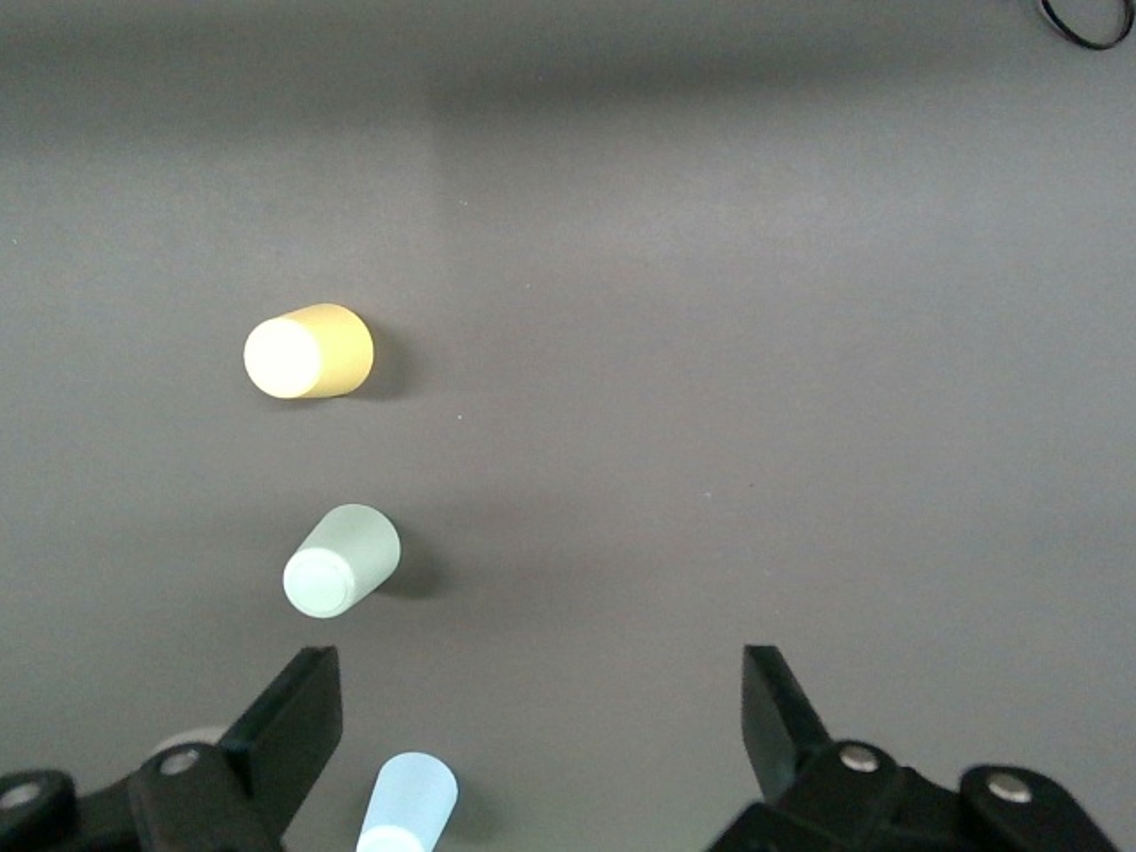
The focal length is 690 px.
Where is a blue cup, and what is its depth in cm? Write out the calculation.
Pixel: (409, 803)
Edges: (372, 796), (448, 820)
Apparent span = √((448 - 372)² + (820 - 796)²) = 80 px
Physical span ≈ 7.0 cm
Depth = focal length × physical span / apparent span = 690 × 7.0 / 80 = 60.4 cm
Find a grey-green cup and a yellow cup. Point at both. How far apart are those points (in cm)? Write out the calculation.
Grey-green cup: at (343, 560), depth ≈ 51.0 cm
Yellow cup: at (307, 352), depth ≈ 48.1 cm
Offset across the image ≈ 15.2 cm
Depth offset = 51.0 - 48.1 = 2.9 cm
Total distance = √(offset across the image² + depth offset²) = √(15.2² + 2.9²) = 15.5 cm
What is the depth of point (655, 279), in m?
0.544
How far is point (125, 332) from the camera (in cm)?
56.9
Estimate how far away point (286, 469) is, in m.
0.586
